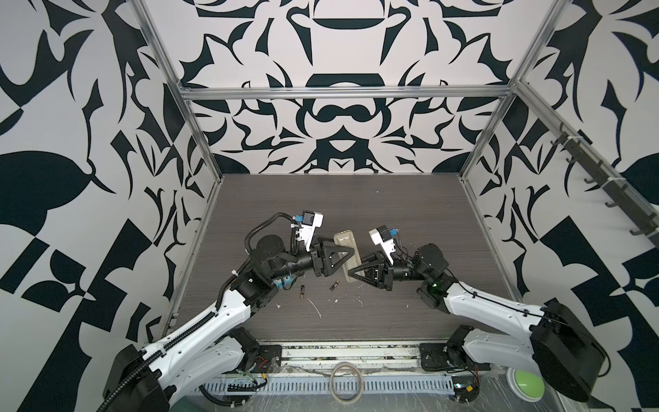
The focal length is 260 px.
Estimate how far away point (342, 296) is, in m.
0.872
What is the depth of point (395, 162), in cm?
122.8
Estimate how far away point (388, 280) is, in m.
0.612
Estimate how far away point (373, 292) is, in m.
0.884
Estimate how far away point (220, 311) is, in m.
0.501
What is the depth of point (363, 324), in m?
0.821
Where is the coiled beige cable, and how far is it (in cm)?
(346, 363), 76.8 cm
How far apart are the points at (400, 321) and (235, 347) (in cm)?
49.0
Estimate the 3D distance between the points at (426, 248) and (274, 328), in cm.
53.7
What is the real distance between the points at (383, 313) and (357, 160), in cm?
68.0
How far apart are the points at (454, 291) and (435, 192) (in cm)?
70.6
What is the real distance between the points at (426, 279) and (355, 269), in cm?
16.8
